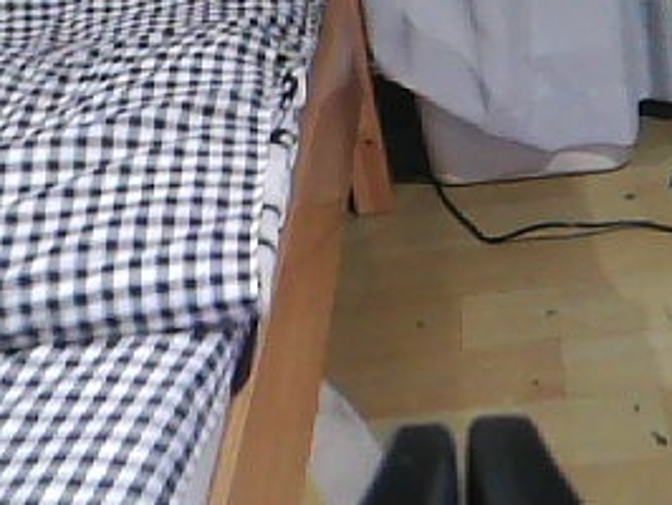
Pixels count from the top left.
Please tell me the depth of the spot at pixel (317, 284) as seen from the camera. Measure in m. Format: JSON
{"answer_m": 1.35}
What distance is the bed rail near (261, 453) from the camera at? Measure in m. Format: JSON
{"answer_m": 1.04}
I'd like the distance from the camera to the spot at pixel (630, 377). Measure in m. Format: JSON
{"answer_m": 1.58}
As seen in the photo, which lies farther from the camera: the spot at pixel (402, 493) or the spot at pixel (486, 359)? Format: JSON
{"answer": "spot at pixel (486, 359)"}
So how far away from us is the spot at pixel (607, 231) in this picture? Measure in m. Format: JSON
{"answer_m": 1.87}
